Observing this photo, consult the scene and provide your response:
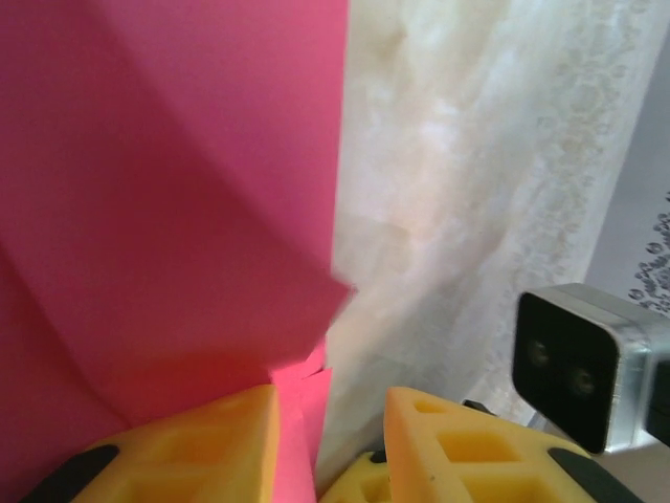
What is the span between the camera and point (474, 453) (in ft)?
0.24

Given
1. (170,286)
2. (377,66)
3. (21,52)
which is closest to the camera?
(21,52)

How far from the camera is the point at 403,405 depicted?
0.259 ft

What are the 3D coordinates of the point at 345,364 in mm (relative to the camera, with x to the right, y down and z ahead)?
(5, 31, 118)

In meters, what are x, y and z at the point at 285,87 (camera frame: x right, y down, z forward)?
(-0.007, -0.029, 0.071)

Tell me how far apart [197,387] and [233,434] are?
1.4 cm

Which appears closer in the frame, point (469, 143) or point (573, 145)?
point (469, 143)

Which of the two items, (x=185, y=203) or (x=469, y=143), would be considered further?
(x=469, y=143)

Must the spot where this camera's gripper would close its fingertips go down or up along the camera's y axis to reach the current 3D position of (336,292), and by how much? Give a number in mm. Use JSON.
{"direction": "up", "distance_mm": 25}

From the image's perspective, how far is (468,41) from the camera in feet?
0.37

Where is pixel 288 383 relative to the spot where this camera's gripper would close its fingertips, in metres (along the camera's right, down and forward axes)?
(-0.010, -0.004, 0.003)

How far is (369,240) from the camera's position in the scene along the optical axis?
0.349 ft

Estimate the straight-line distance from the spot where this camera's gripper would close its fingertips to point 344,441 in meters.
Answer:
0.05

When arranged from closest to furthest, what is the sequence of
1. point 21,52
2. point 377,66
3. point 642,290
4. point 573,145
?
point 21,52 < point 377,66 < point 573,145 < point 642,290

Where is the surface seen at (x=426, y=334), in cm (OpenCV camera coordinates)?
(3.7, 3.0, 15.5)

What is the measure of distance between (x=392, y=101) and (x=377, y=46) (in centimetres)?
1.3

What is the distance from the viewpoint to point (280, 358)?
0.09 meters

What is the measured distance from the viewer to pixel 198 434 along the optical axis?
0.07 m

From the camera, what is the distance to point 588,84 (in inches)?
8.40

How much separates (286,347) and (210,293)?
0.03 meters

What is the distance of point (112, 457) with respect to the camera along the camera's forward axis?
61 mm

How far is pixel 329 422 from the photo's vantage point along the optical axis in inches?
4.76

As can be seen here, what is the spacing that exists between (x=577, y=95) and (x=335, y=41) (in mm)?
183

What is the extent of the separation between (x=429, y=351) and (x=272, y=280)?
10.0cm

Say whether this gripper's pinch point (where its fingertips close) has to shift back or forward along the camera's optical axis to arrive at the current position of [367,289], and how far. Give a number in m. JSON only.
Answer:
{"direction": "forward", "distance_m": 0.020}

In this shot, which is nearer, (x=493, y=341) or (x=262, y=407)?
(x=262, y=407)

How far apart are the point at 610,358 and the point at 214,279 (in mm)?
93
